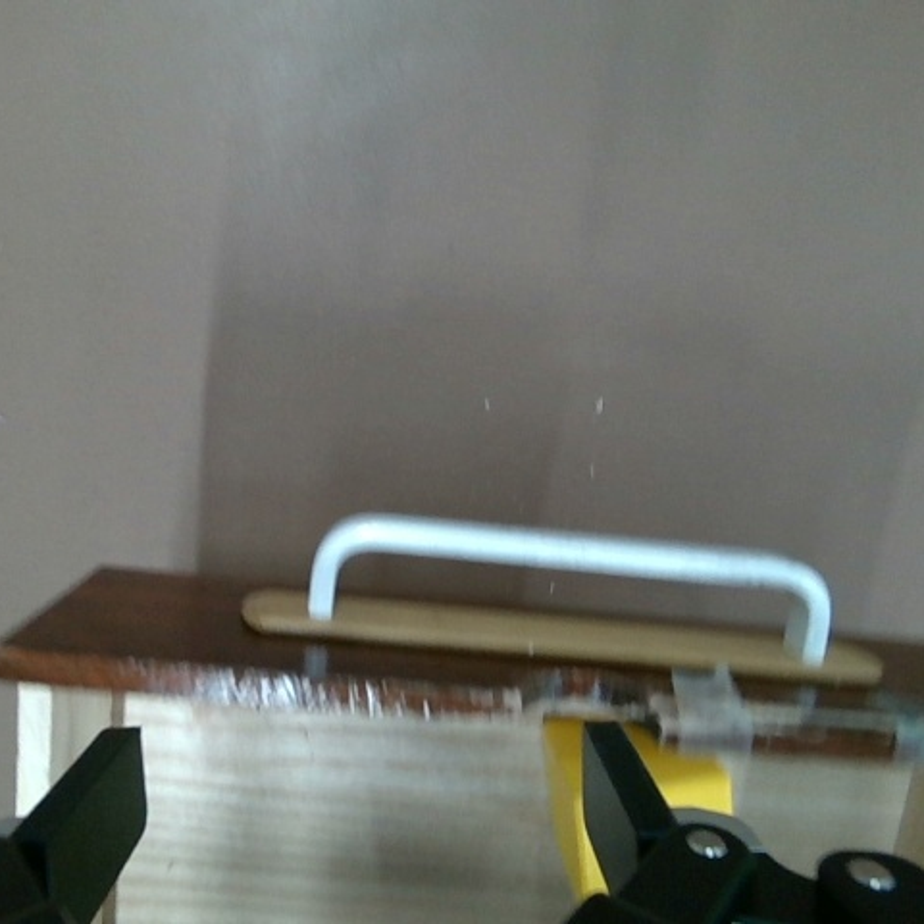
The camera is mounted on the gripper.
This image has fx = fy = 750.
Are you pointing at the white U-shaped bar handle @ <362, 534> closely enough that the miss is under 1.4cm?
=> no
